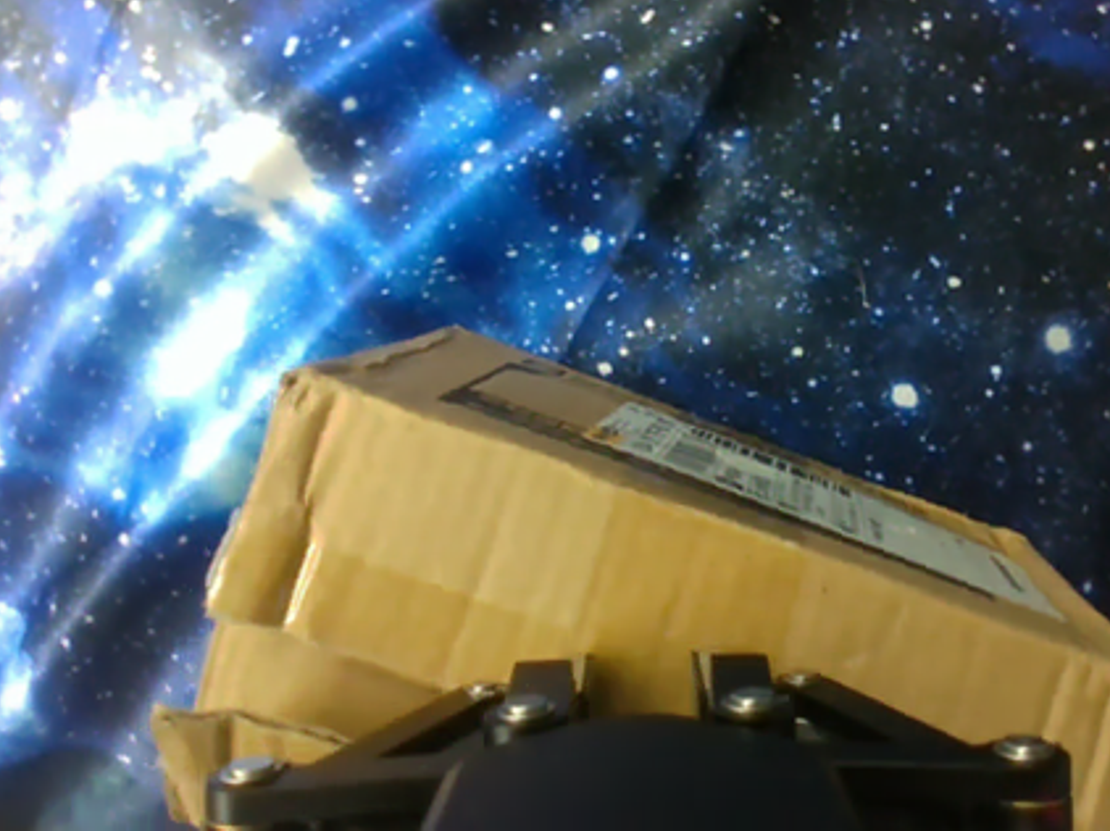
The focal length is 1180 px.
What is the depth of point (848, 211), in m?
0.395
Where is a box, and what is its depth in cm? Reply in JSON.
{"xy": [503, 516], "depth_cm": 26.8}
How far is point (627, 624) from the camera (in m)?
0.268
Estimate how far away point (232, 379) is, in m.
0.412
